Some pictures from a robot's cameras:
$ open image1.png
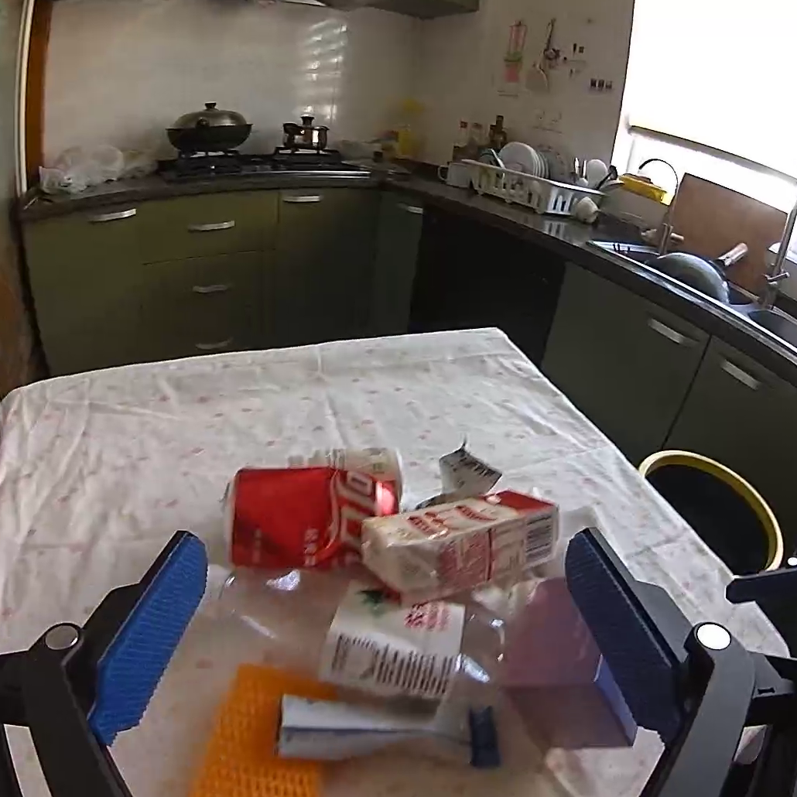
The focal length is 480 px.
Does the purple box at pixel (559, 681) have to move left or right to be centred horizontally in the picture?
Left.
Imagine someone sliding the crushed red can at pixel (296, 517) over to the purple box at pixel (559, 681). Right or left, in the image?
Right.
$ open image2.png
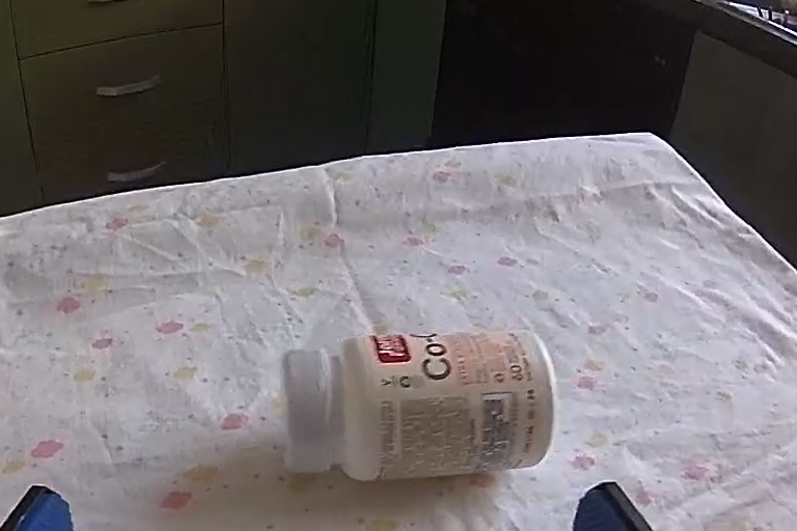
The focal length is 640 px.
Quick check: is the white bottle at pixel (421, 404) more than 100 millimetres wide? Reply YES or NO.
NO.
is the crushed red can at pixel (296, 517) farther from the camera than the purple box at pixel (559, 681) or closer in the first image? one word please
Farther.
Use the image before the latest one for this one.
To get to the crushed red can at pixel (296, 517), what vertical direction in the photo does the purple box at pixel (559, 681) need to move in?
Up.
